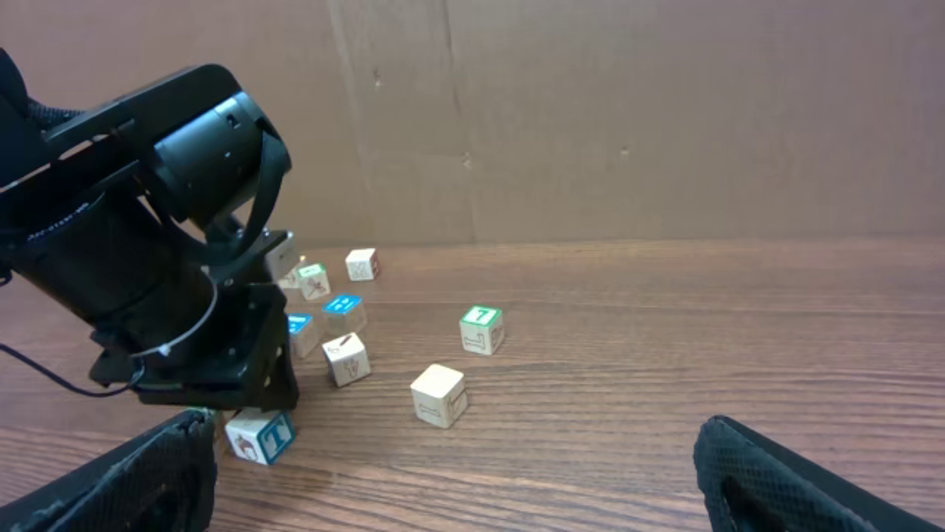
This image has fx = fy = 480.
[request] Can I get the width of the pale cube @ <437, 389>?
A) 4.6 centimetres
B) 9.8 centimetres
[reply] A)
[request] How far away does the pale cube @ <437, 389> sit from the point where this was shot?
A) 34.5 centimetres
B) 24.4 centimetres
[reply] A)
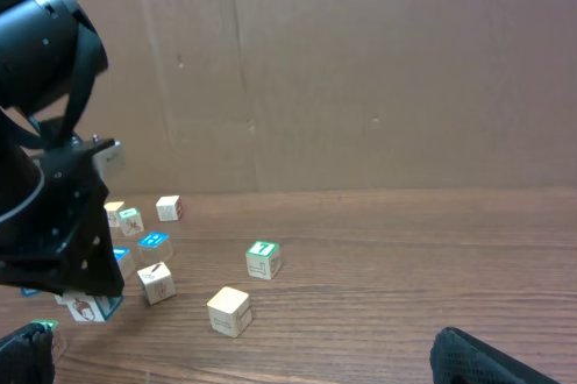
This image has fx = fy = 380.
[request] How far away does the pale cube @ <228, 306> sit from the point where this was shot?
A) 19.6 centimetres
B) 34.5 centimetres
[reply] B)
